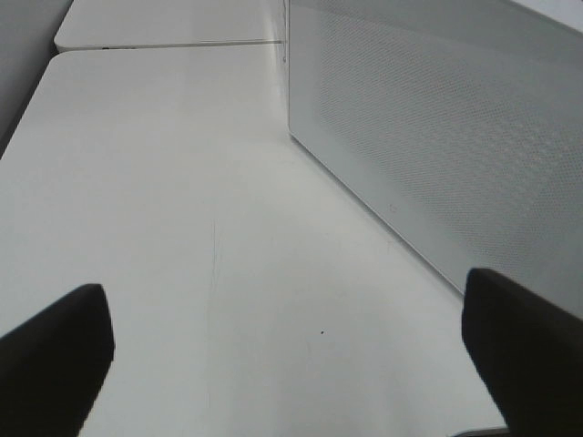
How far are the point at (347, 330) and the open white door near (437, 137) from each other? About 17.8 cm.
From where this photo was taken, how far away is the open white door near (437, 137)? About 33.8 cm.
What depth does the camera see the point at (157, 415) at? About 34.5 cm.
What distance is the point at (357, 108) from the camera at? About 40.6 cm.
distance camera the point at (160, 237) About 45.5 cm.
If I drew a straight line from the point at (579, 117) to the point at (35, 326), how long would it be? About 26.5 cm.
